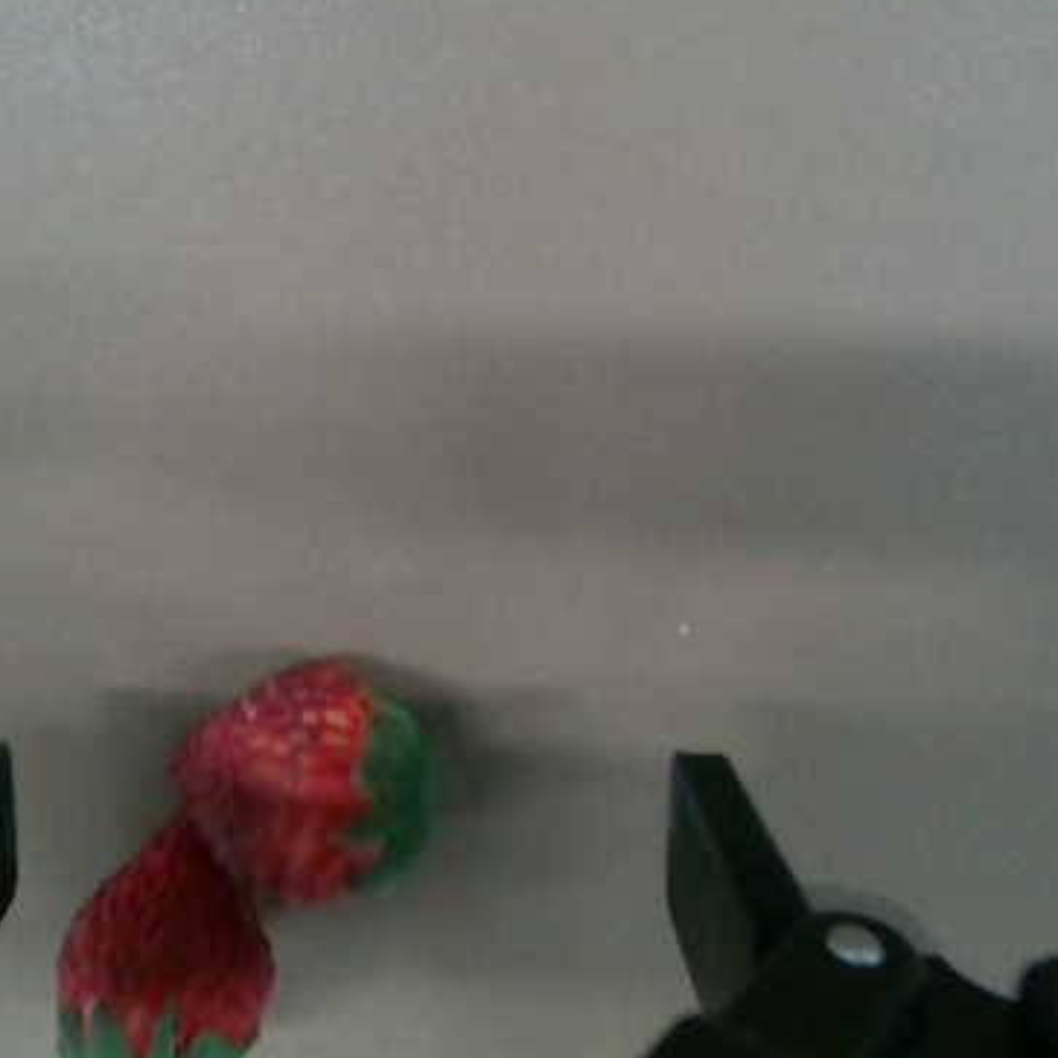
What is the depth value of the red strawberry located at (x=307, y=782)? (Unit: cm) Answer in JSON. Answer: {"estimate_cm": 15.8}
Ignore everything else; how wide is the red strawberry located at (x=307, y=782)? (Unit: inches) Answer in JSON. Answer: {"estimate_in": 1.4}
